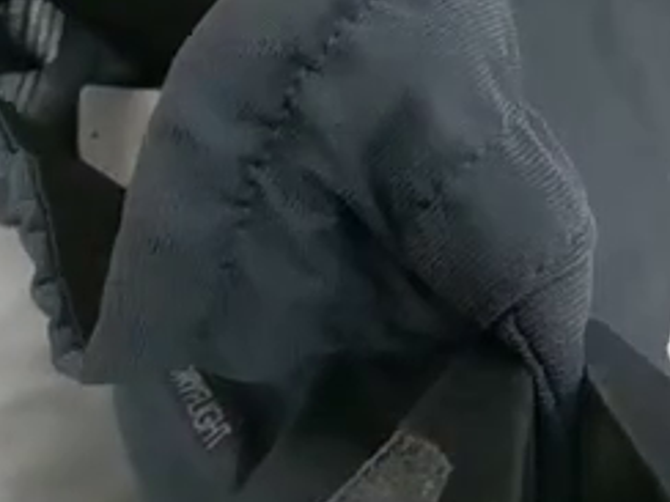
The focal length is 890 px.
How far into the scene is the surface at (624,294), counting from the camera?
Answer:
49.8 cm.
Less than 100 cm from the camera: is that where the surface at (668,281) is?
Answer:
Yes.
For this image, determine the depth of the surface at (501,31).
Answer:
11.1 cm.
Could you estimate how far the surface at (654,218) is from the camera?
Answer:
50.8 cm.
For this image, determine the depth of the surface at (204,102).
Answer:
11.2 cm.
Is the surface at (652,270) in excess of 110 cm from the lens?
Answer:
No.
